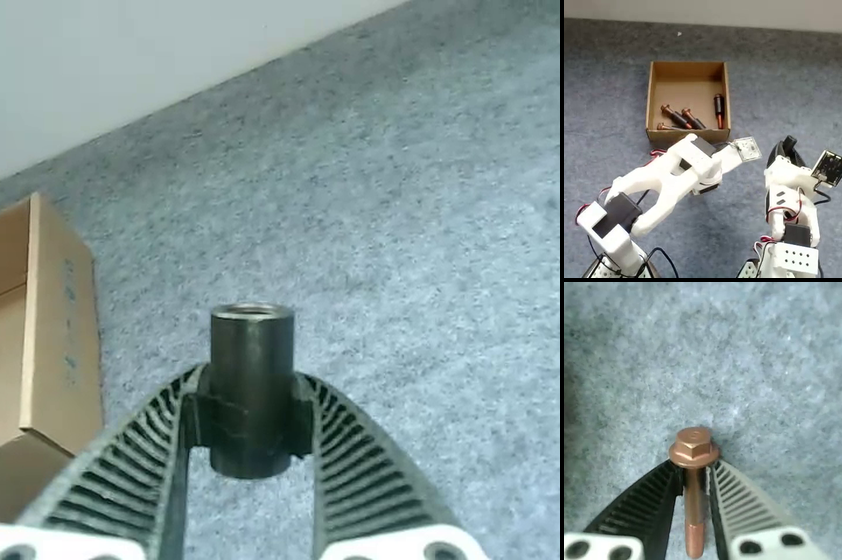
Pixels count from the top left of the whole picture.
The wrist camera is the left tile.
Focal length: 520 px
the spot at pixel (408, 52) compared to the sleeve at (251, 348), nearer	The sleeve at (251, 348).
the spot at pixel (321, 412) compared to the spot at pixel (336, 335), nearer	The spot at pixel (321, 412).
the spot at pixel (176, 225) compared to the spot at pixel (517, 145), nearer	The spot at pixel (517, 145).
